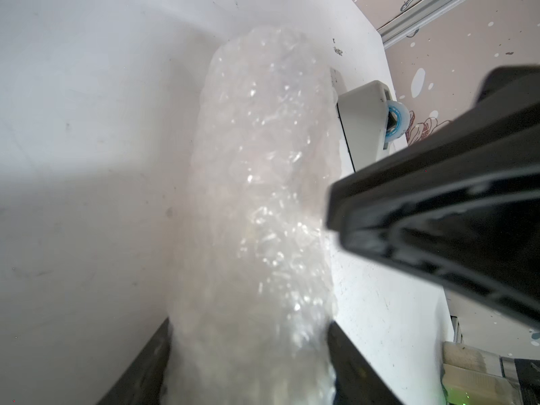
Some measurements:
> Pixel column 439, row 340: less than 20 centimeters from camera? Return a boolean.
false
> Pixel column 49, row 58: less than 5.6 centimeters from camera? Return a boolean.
false
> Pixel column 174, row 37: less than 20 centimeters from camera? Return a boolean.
true
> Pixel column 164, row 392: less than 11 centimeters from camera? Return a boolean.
true
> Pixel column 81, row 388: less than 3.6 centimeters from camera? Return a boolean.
false
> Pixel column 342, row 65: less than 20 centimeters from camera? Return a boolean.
false
